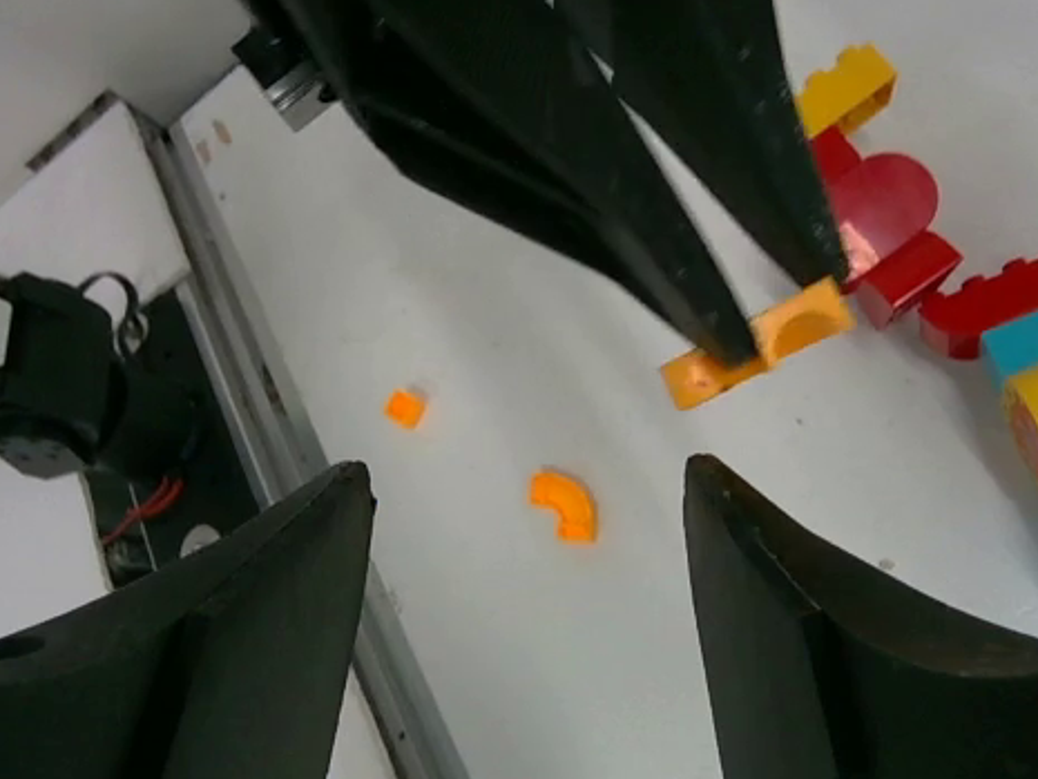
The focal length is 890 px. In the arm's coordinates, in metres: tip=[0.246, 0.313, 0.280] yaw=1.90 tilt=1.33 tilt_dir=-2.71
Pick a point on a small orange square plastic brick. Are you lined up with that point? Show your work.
Small orange square plastic brick: pixel (407, 402)
Where the gripper would land if lowered vertically: (781, 648)
Error right in the image ≈ -0.179 m
Error up in the image ≈ 0.133 m
Image right, in the arm's axes = (cos(yaw), sin(yaw)) = (cos(1.90), sin(1.90)) = (-0.323, 0.946)
Image up, in the arm's axes = (-sin(yaw), cos(yaw)) = (-0.946, -0.323)
Move = error right · image right + error up · image up = -0.179 · (-0.323, 0.946) + 0.133 · (-0.946, -0.323) = (-0.068, -0.212) m
New position = tip + move = (0.246, 0.313) + (-0.068, -0.212) = (0.178, 0.101) m
Distance to move = √((-0.068)² + (-0.212)²) = 0.223 m
Lined up (within 0.02 m)? 0.223 ≥ 0.02, so no
